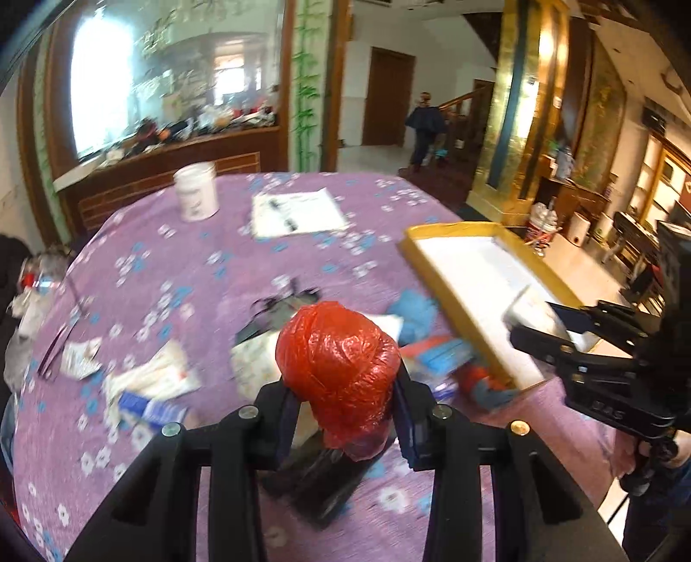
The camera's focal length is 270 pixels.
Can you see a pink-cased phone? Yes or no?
No.

